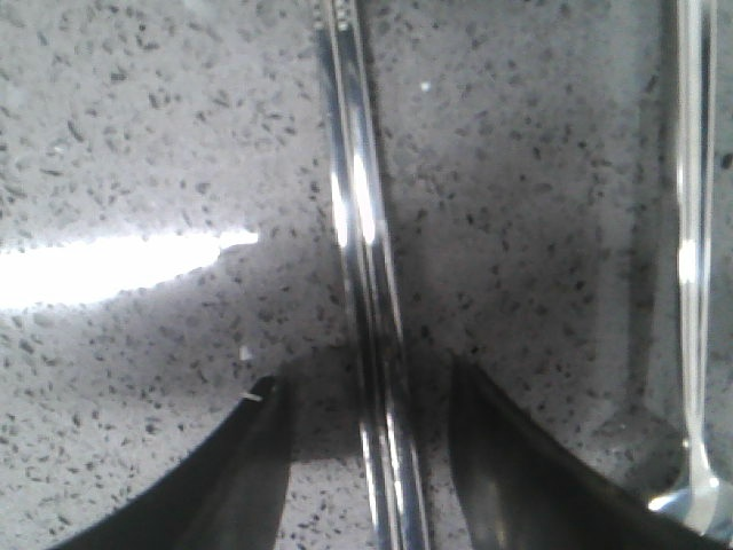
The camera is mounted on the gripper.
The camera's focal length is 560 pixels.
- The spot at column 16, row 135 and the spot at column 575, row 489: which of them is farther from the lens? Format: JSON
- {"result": "spot at column 16, row 135"}
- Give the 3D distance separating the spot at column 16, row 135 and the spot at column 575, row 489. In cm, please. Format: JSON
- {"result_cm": 11.1}
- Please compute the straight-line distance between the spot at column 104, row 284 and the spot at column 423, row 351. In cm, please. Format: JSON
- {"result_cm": 6.8}
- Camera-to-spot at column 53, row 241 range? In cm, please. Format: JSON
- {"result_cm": 11.2}
